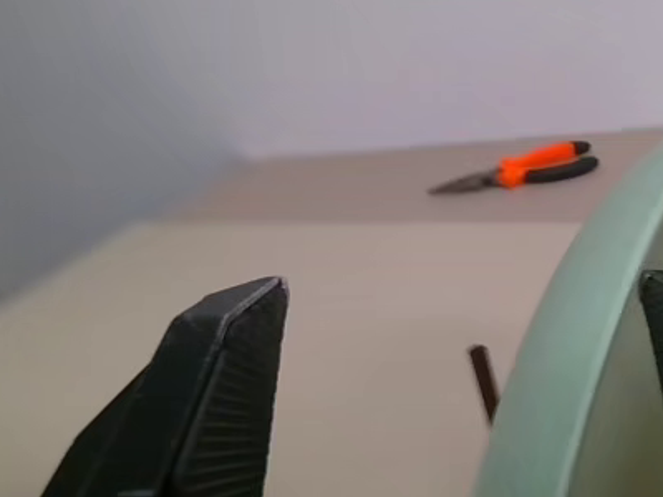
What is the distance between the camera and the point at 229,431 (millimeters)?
73 mm
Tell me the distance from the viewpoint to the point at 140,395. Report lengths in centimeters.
6.8 cm
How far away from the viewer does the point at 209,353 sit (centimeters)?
7.3 cm
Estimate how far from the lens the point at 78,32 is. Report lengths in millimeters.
943 mm
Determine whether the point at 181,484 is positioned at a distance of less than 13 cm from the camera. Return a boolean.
true
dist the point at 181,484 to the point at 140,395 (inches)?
0.5 in
